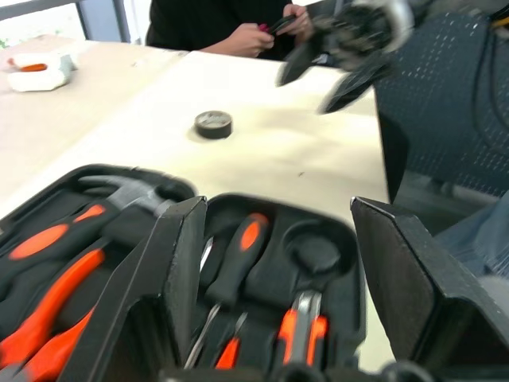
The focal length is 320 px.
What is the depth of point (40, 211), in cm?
27.4
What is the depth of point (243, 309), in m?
0.219
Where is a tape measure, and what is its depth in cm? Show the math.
Pixel: (212, 125)
Endpoints: (195, 124), (231, 124)
Size in the image = 231 - 195 = 36 px
Actual size ≈ 4.9 cm
Depth = focal length × actual size / size in the image = 320 × 4.9 / 36 = 43.6 cm
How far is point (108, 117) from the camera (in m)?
0.451
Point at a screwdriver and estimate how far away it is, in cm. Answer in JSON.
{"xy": [227, 361], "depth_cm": 18.5}
